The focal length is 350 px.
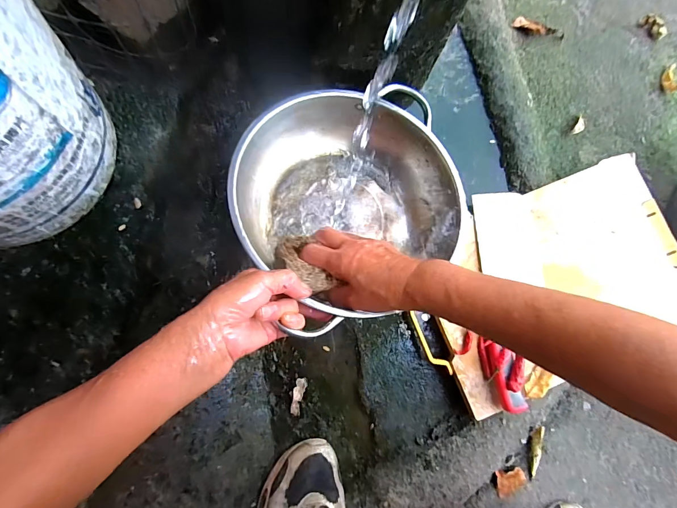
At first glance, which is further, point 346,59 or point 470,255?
point 470,255

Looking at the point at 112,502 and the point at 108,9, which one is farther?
the point at 108,9

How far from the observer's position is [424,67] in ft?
1.48

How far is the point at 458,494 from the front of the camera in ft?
1.57

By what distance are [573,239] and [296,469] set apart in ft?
1.62

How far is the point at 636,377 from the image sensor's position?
20.3cm

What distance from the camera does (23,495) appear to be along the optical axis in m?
0.20

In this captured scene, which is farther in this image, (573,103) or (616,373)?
(573,103)

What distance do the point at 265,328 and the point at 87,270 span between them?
281mm

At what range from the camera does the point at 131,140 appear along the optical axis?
1.584 ft

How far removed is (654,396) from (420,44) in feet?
1.25

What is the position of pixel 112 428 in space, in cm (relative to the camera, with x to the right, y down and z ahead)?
(-15.3, 11.8, 23.8)

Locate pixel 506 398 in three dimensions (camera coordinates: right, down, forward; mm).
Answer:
(222, 191, 465)

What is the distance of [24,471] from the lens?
209 mm

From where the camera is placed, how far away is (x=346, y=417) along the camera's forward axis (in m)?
0.49

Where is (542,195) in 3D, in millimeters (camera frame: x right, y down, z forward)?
(305, -88, 526)

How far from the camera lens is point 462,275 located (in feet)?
0.97

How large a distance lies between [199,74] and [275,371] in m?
0.43

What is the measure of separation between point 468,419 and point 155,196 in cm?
53.1

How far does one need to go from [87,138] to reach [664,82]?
91.0 centimetres

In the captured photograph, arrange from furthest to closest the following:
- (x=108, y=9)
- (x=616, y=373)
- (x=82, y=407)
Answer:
(x=108, y=9)
(x=82, y=407)
(x=616, y=373)

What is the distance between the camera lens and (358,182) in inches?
18.91

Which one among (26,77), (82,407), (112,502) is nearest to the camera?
(82,407)
